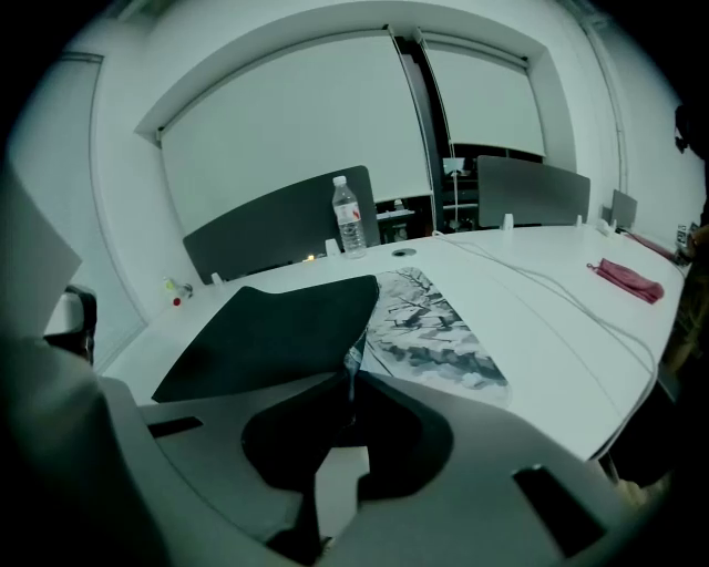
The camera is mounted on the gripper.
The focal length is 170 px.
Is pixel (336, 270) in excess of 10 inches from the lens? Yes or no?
yes
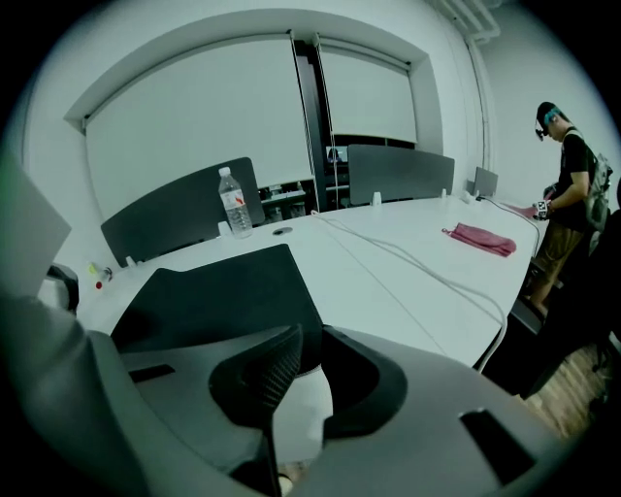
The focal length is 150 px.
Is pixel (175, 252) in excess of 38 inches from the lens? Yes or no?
no
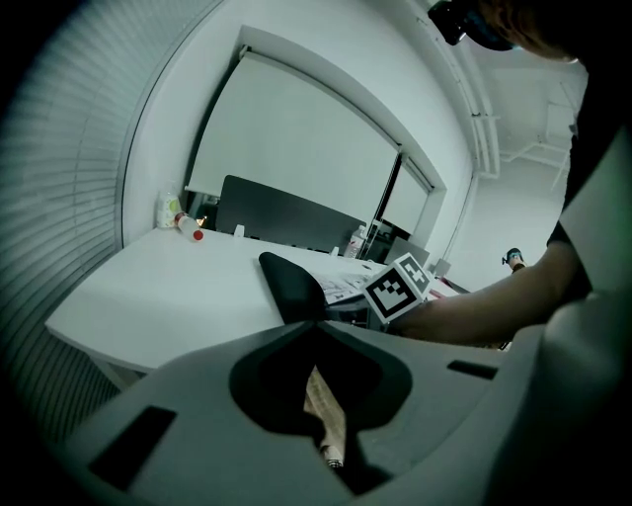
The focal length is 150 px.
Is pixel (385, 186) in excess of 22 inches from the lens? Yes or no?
yes
